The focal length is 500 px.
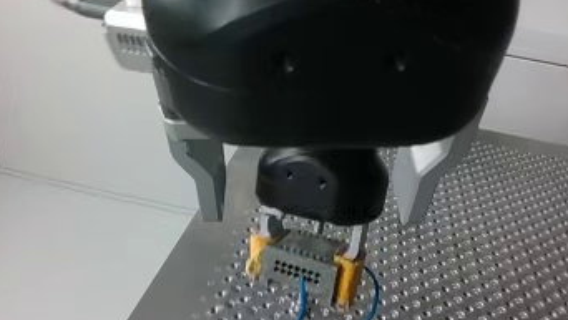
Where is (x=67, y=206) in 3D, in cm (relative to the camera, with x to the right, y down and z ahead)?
(-69.8, 15.0, 161.1)

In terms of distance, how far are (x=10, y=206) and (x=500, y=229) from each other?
1.485m

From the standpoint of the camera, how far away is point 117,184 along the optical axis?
5.414ft

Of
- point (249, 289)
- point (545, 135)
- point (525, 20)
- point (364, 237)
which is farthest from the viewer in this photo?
point (545, 135)

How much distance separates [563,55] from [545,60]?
0.039 metres

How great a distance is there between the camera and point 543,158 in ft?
2.607

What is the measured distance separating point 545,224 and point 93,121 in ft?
4.309

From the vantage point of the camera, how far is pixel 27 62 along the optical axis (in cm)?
149.9

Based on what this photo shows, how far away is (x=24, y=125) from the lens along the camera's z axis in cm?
161.2

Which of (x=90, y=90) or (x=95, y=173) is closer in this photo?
(x=90, y=90)

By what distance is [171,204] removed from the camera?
1649mm

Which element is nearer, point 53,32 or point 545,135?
point 545,135

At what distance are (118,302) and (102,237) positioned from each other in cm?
27.2

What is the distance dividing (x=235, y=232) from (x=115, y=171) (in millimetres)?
1216

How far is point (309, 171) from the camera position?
0.275 metres

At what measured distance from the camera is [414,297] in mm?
469

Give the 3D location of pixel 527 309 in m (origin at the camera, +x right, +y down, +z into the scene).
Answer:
(0.229, 0.141, 0.478)

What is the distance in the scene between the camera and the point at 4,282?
1301 mm

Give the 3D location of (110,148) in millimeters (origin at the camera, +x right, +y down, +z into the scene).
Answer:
(-548, -37, 1587)

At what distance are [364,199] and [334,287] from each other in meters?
0.071

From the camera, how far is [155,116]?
59.04 inches

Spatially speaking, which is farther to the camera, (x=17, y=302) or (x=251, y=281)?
(x=17, y=302)

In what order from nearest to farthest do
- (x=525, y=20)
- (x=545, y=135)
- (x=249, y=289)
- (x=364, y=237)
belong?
1. (x=364, y=237)
2. (x=249, y=289)
3. (x=525, y=20)
4. (x=545, y=135)
